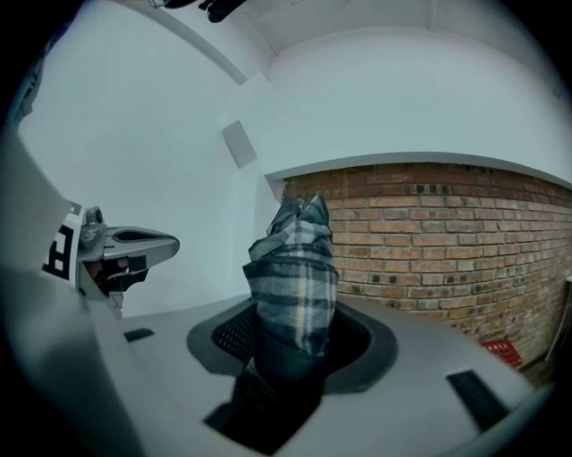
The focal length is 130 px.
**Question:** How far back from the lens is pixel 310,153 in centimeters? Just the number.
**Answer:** 56.9

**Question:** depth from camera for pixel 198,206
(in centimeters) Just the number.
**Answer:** 53.6

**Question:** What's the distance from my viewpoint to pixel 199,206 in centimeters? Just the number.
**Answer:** 54.0

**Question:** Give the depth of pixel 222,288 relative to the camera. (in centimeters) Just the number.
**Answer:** 62.1

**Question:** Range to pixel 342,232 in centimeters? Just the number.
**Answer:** 62.8

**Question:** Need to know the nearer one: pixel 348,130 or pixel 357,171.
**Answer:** pixel 348,130

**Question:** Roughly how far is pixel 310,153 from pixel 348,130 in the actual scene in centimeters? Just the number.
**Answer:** 20.0

